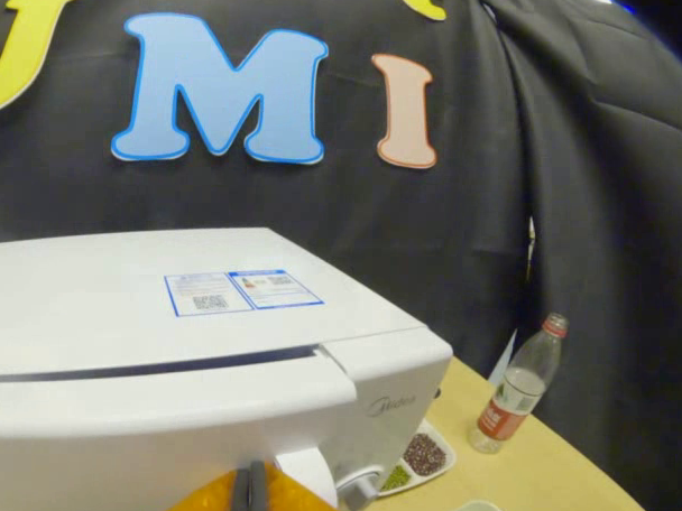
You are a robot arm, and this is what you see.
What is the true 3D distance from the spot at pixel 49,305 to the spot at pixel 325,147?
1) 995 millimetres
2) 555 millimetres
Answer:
2
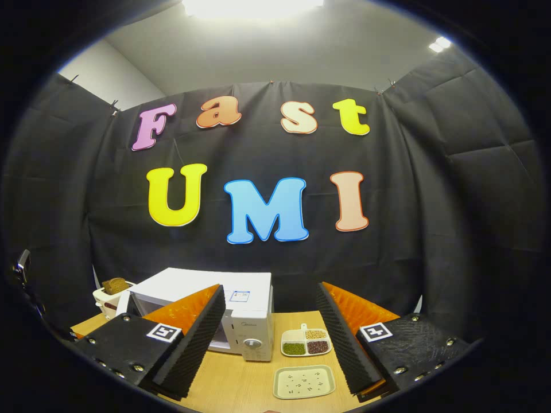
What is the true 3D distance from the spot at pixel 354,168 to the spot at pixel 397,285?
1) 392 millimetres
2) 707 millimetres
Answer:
2
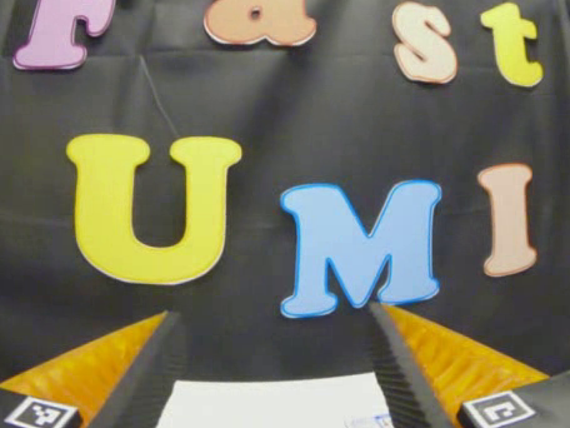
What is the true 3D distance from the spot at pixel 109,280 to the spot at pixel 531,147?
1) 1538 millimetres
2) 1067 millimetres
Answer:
2
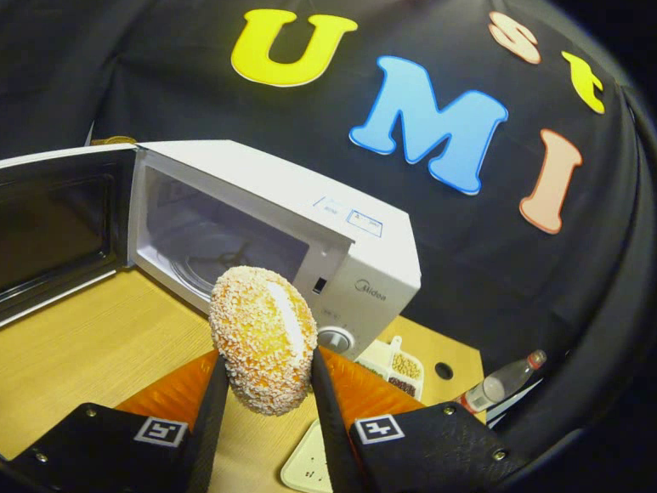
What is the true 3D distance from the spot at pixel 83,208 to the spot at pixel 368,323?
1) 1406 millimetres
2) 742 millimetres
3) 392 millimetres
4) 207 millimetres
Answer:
3
